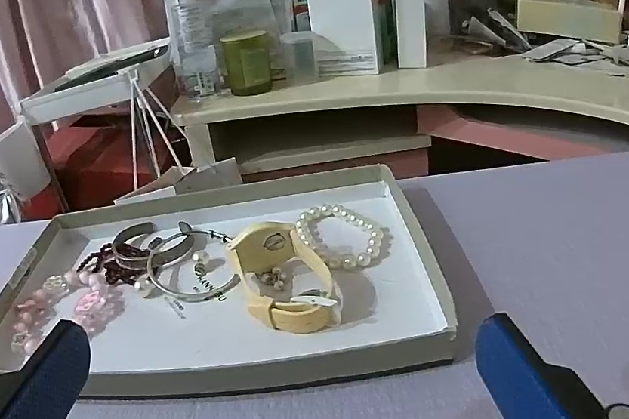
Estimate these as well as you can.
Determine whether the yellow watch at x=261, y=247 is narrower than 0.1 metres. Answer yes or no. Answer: yes
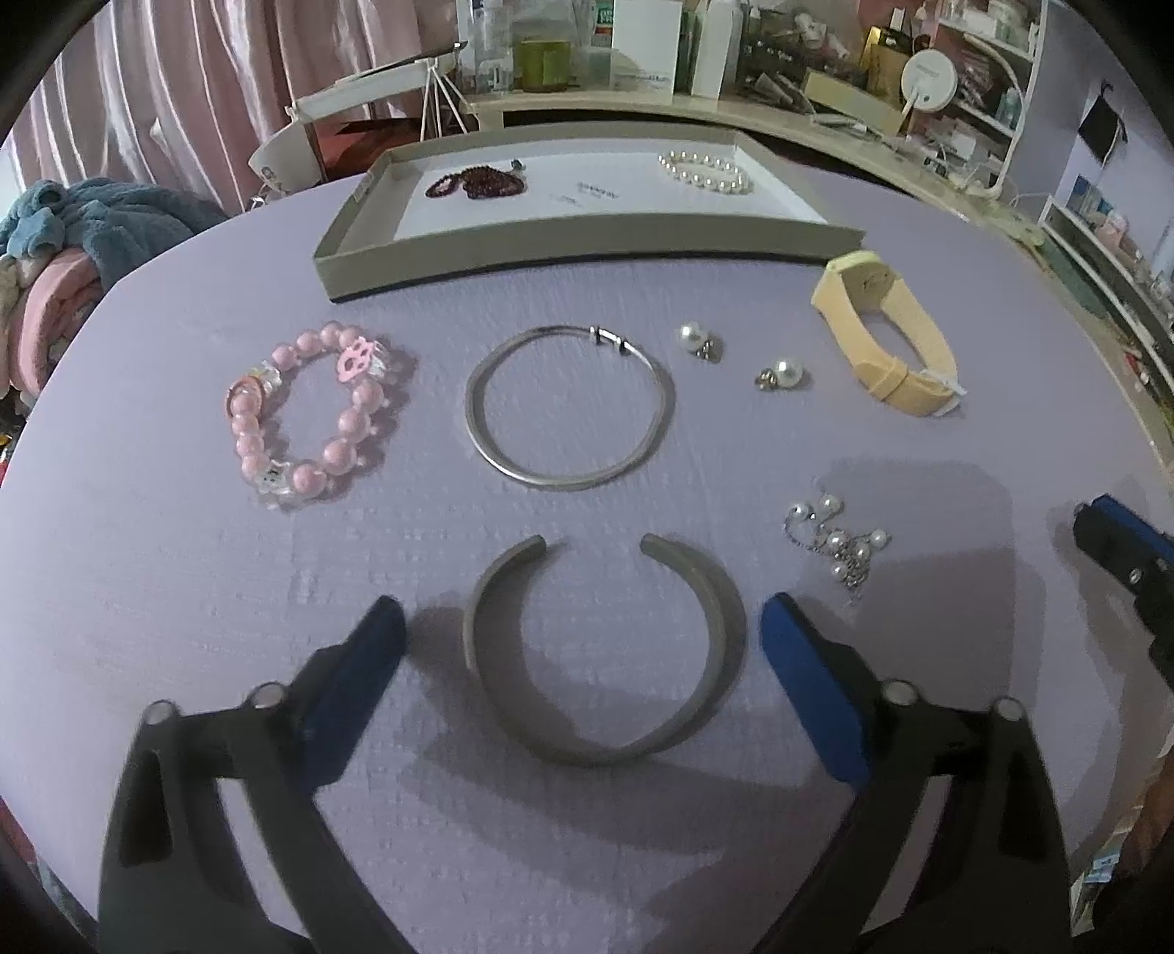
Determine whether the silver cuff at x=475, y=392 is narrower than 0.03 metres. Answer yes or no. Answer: no
